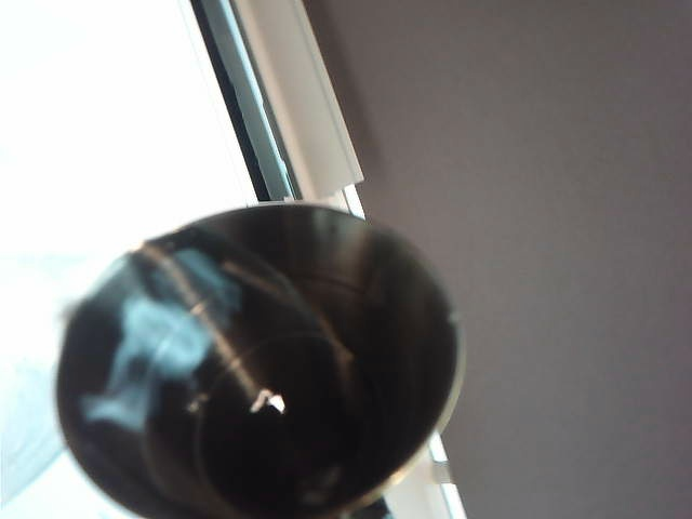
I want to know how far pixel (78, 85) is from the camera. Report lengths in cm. 33
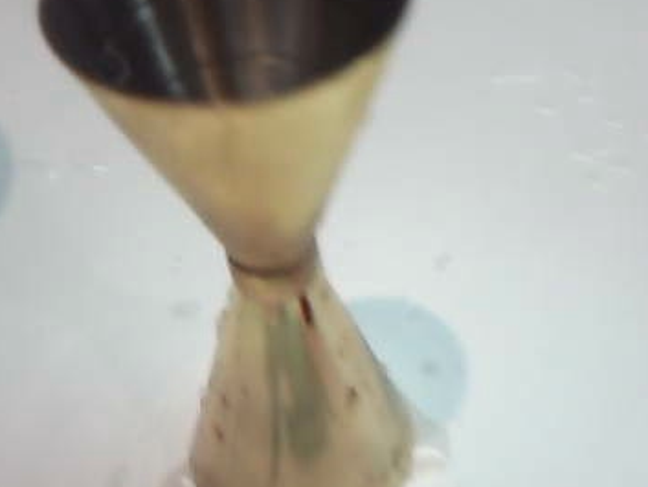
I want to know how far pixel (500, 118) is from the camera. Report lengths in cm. 27
